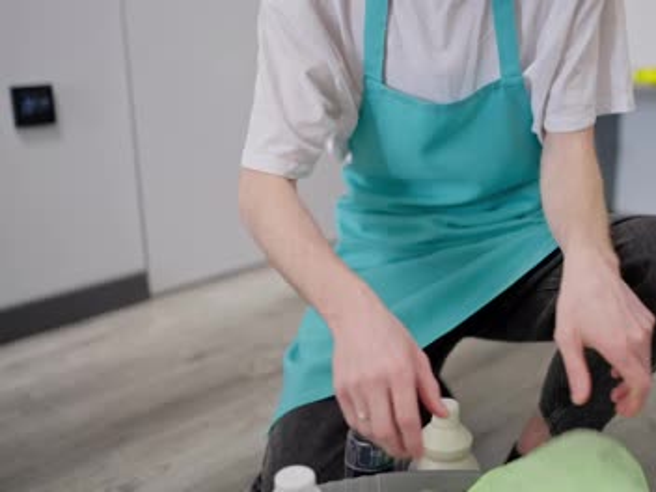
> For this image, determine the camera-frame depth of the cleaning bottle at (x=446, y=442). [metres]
The camera is separated from the cleaning bottle at (x=446, y=442) by 1.651 m.
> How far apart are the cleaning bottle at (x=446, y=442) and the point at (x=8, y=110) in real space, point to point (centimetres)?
distance from the cleaning bottle at (x=446, y=442) to the point at (x=8, y=110) is roughly 120.4 cm
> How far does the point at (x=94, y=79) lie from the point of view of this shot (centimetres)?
Measured from the camera, the point at (x=94, y=79) is 253.1 cm away.
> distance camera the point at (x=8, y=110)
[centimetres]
In camera coordinates, the point at (x=8, y=110) has a depth of 240.0 cm.
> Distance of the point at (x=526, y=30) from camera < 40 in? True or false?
False.
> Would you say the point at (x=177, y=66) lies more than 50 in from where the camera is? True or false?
True.
